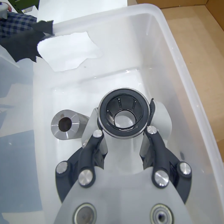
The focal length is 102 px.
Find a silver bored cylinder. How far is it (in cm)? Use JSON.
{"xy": [64, 127], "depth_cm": 12.9}
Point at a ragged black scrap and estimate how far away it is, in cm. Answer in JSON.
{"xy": [23, 42], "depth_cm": 10.4}
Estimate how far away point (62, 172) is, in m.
0.066
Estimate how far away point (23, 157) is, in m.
0.162
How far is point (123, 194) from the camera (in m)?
0.052
